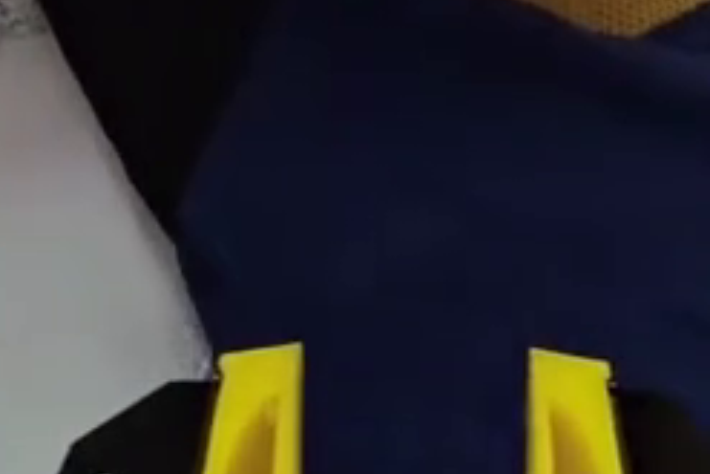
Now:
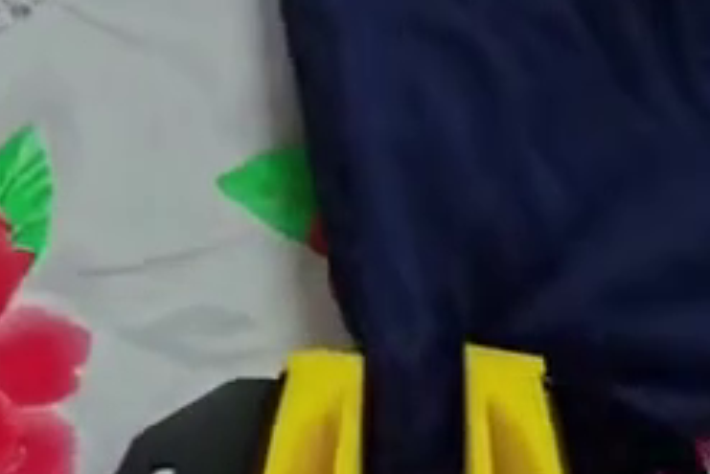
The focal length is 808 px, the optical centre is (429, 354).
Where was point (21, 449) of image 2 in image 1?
out of view
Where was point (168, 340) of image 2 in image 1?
out of view
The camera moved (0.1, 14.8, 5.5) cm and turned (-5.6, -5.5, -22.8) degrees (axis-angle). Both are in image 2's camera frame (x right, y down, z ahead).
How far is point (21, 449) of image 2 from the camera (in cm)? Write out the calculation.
Same point in image 1: out of view, so can't triangulate
Depth ≈ 17.3 cm
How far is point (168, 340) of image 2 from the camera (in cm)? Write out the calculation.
Same point in image 1: out of view, so can't triangulate
Depth ≈ 18.2 cm
